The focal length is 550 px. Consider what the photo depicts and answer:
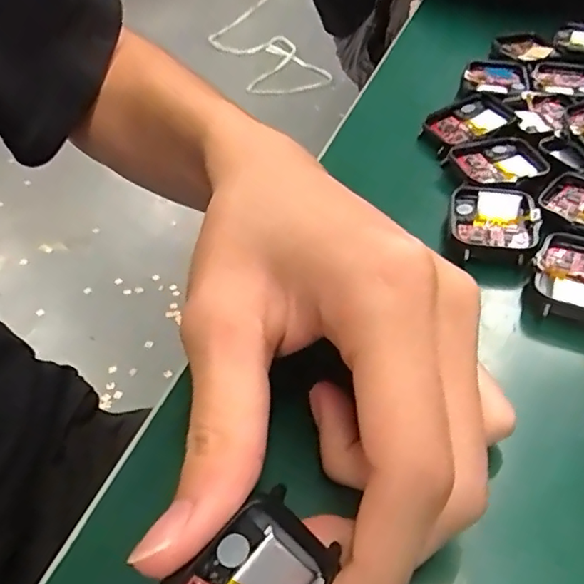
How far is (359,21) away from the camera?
94.8 centimetres

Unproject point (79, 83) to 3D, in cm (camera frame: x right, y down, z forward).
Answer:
(-10.7, -10.4, 30.8)

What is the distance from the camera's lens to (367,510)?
11.6cm

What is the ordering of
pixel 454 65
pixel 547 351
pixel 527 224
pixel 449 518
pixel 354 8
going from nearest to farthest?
pixel 449 518
pixel 547 351
pixel 527 224
pixel 454 65
pixel 354 8

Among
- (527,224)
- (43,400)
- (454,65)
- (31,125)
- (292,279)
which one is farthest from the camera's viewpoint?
(454,65)

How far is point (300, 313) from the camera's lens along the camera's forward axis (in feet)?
0.463

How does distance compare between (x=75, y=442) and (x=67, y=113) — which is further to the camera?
(x=75, y=442)

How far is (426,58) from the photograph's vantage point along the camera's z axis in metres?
0.421

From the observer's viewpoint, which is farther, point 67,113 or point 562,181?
point 67,113

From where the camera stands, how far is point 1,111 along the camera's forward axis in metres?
0.299

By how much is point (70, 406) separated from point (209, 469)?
29.0 cm

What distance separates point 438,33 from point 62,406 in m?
0.372

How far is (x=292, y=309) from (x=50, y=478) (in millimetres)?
271

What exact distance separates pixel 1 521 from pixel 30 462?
37mm

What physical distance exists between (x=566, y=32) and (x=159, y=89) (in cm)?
28.0

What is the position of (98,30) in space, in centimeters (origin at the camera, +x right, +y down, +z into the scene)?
(-9.9, -13.5, 31.8)

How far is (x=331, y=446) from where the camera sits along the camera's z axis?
15.7 cm

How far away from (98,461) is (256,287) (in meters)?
0.271

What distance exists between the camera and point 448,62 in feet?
1.339

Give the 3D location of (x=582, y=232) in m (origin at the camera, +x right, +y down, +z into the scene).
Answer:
(0.123, -0.025, 0.227)

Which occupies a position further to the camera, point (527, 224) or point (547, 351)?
point (527, 224)

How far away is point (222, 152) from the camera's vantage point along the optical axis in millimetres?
212

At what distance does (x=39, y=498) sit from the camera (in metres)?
0.330
